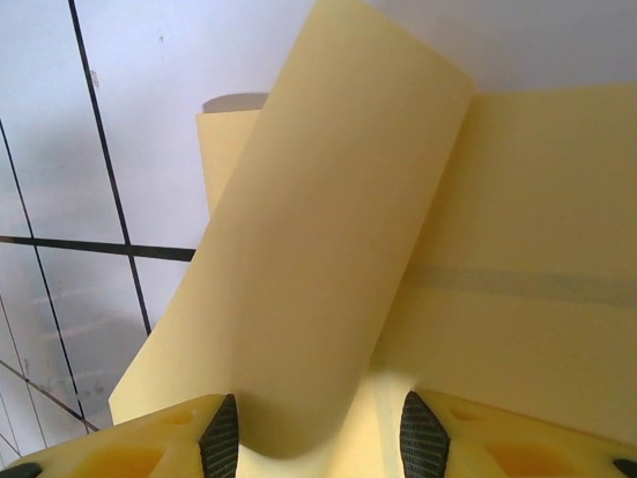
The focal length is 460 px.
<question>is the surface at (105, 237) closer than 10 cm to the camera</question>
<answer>Nope</answer>
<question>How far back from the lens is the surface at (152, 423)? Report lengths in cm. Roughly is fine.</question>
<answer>8 cm</answer>
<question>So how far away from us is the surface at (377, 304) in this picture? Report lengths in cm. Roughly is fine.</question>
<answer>9 cm</answer>
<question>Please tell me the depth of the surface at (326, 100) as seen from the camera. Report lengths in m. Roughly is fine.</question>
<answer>0.08 m</answer>
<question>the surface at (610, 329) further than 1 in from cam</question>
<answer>Yep</answer>
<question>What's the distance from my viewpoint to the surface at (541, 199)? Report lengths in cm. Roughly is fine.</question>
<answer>7 cm</answer>
